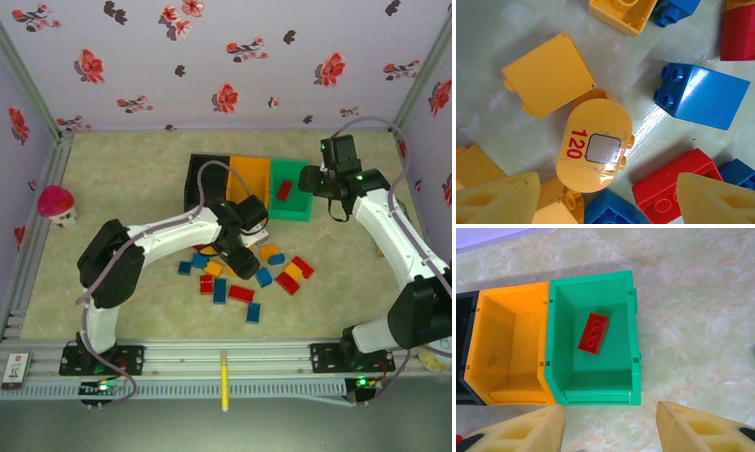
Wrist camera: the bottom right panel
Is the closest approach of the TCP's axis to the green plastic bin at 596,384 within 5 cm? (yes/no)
no
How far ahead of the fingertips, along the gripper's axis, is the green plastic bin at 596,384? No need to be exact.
about 17 cm
